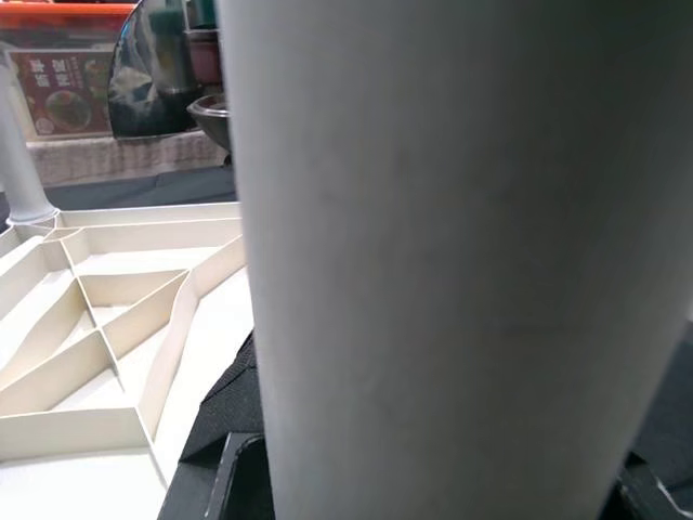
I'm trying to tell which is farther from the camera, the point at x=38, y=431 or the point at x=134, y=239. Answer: Of the point at x=38, y=431 and the point at x=134, y=239, the more distant from the viewpoint is the point at x=134, y=239.
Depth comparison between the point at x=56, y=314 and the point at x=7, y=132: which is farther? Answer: Comparing the point at x=56, y=314 with the point at x=7, y=132, the object at greater depth is the point at x=7, y=132.
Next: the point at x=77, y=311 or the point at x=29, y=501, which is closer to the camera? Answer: Between the point at x=77, y=311 and the point at x=29, y=501, the one more in the foreground is the point at x=29, y=501.
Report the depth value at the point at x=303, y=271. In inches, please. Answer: The point at x=303, y=271 sits 1.9 inches from the camera.
